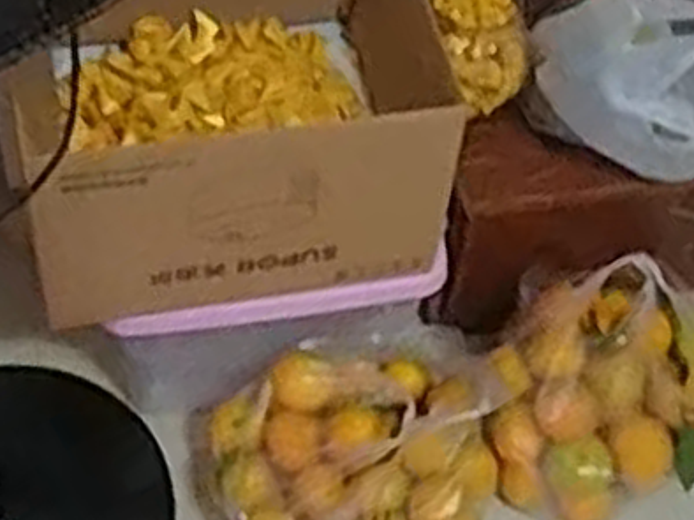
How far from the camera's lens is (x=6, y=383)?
1471mm

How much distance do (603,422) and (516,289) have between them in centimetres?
17.6

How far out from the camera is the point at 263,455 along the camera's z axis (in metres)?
1.352

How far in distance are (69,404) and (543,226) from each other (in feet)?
1.926

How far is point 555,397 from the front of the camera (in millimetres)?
1369

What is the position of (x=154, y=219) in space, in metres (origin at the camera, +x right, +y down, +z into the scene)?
(-0.177, -0.037, 1.160)

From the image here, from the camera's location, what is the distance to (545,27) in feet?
4.607

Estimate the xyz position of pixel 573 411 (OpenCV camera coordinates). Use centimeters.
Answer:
(25.0, 16.7, 140.7)

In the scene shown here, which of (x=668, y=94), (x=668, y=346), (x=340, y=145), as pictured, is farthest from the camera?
(x=668, y=346)

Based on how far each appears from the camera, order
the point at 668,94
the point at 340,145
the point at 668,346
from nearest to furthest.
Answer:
the point at 340,145 < the point at 668,94 < the point at 668,346

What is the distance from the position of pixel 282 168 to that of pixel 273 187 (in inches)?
0.92

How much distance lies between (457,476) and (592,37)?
1.623ft

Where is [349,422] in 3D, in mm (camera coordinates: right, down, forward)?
(3, 170, 1341)

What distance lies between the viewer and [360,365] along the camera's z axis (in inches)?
54.51

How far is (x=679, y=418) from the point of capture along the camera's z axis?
1417mm

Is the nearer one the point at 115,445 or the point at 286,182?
the point at 286,182

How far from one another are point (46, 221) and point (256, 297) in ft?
0.877

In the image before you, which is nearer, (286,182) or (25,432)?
(286,182)

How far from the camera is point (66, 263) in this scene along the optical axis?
1.182m

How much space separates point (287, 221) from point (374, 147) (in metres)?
0.120

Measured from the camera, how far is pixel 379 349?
4.593ft

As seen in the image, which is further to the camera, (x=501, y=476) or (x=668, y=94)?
(x=501, y=476)

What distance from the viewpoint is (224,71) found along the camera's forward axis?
1317 mm
